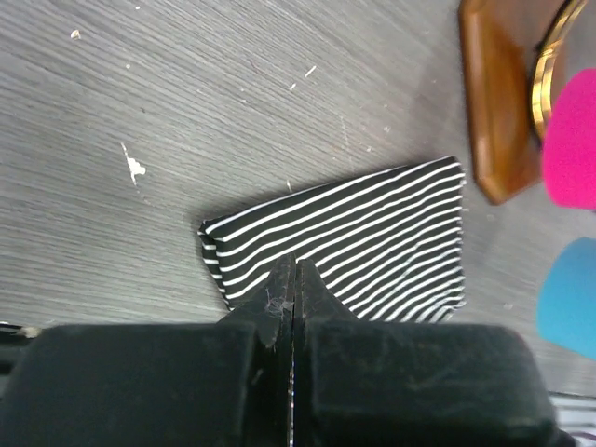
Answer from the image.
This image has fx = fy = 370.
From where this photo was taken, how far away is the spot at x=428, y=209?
29.9 centimetres

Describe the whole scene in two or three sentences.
A dark gripper reaches in from the bottom of the view over a greyish, wood-grained surface with some pale scuffs. A black-and-white striped cloth lies near the middle. Along the right side are a brown object with a gold-coloured curved part, a bright pink object and a light blue one, all partly cut off by the edge.

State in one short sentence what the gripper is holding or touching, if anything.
The gripper doesn't appear to be holding anything, though its tips overlap the striped cloth in view.

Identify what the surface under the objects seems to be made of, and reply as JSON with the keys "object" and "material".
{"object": "surface", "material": "wood or a wood-look material"}

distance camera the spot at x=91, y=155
19.1 centimetres

